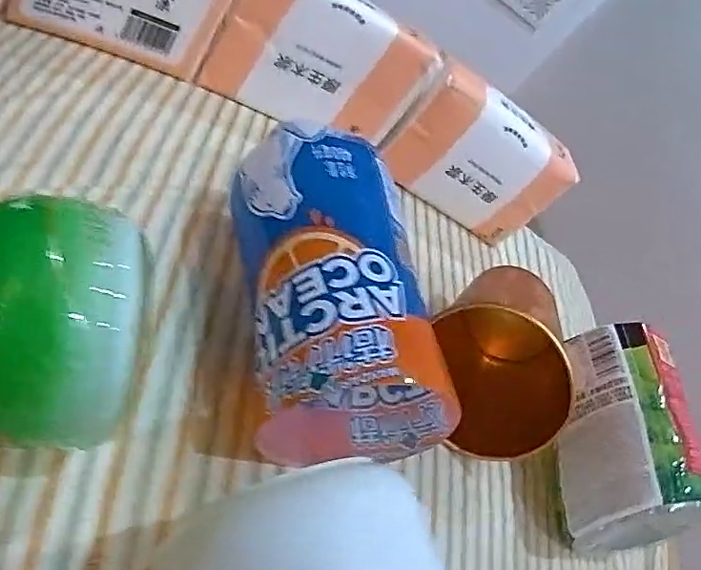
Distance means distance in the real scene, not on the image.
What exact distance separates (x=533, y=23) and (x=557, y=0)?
11.2cm

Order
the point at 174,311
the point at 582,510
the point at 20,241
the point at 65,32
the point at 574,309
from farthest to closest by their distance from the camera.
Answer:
the point at 574,309 > the point at 65,32 > the point at 582,510 > the point at 174,311 > the point at 20,241

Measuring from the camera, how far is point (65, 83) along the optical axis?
0.255 metres

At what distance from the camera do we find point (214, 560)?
4.38 inches

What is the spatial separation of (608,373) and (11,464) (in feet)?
0.854

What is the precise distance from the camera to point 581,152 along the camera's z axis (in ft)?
4.602

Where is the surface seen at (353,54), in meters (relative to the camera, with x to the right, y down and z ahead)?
(0.008, -0.128, 0.310)

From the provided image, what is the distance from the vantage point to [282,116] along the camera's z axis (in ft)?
1.100

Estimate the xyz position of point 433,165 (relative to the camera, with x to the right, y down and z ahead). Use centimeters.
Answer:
(5.3, -7.4, 35.6)

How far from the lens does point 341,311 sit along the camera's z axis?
0.572 feet

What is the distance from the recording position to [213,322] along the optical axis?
0.217m

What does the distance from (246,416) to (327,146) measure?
10.4 centimetres

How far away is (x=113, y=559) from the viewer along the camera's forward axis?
14.2 centimetres

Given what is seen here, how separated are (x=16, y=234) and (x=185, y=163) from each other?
0.519 ft

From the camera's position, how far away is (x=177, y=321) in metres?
0.207

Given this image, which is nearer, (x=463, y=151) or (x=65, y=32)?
(x=65, y=32)

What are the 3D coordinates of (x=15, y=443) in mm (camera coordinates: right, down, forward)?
(-81, 36, 122)

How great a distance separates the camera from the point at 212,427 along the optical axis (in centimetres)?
18.9

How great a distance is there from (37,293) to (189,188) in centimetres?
15.2

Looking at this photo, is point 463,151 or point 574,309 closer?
point 463,151

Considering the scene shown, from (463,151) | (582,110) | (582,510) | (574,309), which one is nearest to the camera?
(582,510)

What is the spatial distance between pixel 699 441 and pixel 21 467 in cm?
29.5

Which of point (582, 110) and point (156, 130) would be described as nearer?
point (156, 130)
